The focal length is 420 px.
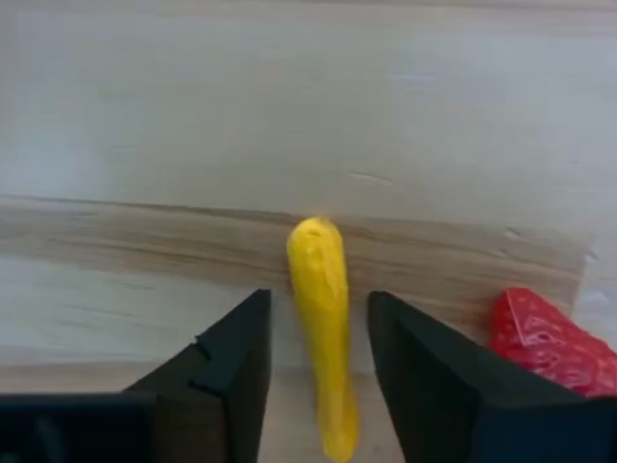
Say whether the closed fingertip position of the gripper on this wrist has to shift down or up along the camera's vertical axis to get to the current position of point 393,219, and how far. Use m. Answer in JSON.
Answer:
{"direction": "up", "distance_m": 0.023}

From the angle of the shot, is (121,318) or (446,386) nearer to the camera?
(446,386)

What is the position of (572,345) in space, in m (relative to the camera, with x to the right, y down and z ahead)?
(0.057, 0.024, 0.092)

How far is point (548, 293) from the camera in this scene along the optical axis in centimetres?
10.9

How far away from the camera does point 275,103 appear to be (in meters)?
0.096

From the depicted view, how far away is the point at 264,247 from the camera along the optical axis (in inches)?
4.17

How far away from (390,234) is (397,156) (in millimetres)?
19

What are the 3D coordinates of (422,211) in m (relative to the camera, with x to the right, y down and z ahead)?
(0.027, -0.005, 0.103)

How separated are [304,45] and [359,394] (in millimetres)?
92

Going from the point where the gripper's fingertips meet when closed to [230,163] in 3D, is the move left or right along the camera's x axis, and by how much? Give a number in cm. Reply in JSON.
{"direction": "left", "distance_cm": 2.2}

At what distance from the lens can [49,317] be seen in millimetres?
112

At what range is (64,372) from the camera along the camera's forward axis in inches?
4.61

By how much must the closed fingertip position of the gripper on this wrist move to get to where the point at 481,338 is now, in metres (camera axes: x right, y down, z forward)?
(0.042, 0.008, 0.002)

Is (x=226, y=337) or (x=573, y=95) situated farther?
(x=573, y=95)

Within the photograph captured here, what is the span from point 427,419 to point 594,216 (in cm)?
6.7

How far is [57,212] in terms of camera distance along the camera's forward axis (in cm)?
10.4

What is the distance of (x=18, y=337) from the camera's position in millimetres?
114

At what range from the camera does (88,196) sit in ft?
0.336

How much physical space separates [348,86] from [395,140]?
0.054 ft

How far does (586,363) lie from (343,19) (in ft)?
0.293

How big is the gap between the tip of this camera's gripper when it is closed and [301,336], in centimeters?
1.0

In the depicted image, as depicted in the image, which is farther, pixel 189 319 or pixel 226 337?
pixel 189 319

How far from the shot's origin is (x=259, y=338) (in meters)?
0.080

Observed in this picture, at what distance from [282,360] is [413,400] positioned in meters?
0.045

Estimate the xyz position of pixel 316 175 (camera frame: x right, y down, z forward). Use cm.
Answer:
(0.2, -1.3, 10.1)
